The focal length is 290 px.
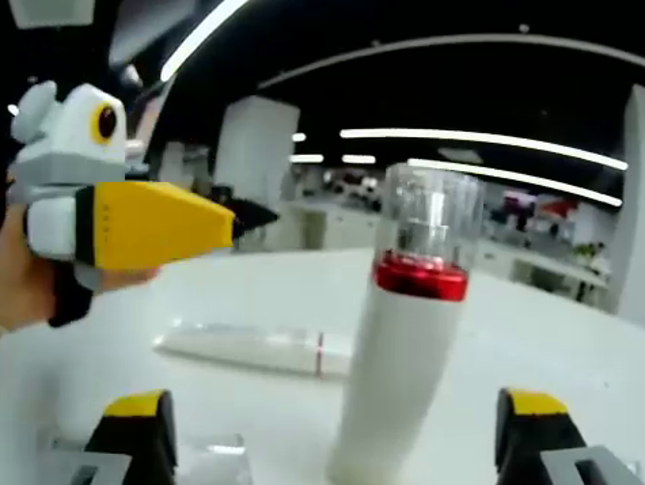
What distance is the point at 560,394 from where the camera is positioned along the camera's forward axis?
19.6 centimetres

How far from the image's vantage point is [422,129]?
4.237m

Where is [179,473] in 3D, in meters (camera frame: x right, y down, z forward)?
(-0.068, 0.103, 0.088)

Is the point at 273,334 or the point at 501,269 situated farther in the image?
the point at 501,269

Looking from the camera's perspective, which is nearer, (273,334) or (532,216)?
(273,334)

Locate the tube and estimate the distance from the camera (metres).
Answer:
(258, 348), 0.227 metres

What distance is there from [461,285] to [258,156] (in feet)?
15.239

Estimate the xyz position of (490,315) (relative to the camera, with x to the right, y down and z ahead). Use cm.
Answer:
(29.5, 12.4, 43.2)

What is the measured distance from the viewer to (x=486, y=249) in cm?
202.5

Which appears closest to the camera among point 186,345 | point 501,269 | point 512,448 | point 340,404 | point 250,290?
point 512,448

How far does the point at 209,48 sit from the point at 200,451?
14.241 ft

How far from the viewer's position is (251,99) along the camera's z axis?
13.792 feet

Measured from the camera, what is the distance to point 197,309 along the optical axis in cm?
32.9

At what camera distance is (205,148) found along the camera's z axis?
4.548 meters

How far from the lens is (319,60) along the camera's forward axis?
10.237 ft

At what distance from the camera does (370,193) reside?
443.5 centimetres

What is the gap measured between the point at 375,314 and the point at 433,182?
5.6 cm

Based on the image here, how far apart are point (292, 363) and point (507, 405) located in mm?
179
